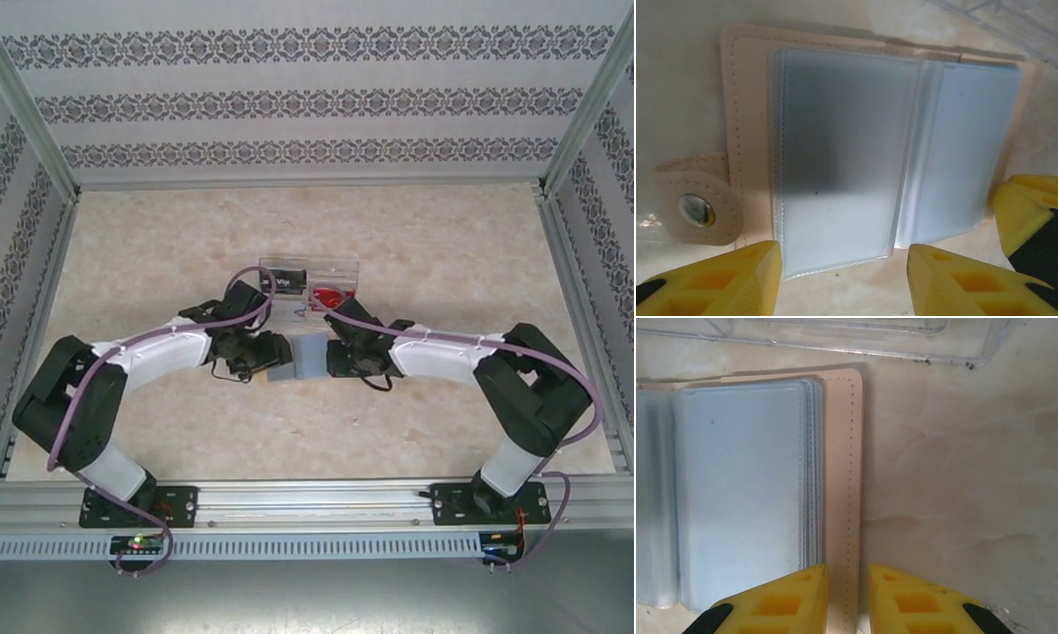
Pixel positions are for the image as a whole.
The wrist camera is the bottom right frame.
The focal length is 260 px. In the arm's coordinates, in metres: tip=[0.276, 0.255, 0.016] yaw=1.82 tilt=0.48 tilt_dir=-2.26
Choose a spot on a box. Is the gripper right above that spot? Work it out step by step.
Box: pixel (853, 331)
Spot straight below the gripper: (853, 570)
Gap right in the image ≈ 0.001 m
Gap up in the image ≈ 0.089 m
Image right, in the arm's axes = (cos(yaw), sin(yaw)) = (cos(1.82), sin(1.82)) = (-0.247, 0.969)
Image up, in the arm's axes = (-sin(yaw), cos(yaw)) = (-0.969, -0.247)
Move = gap right * image right + gap up * image up = 0.001 * (-0.247, 0.969) + 0.089 * (-0.969, -0.247) = (-0.086, -0.021) m
New position = tip + move = (0.276, 0.255) + (-0.086, -0.021) = (0.190, 0.234) m
Length of the move = sqrt((-0.086)^2 + (-0.021)^2) = 0.089 m
Lined up (within 0.02 m)? 0.089 >= 0.02, so no
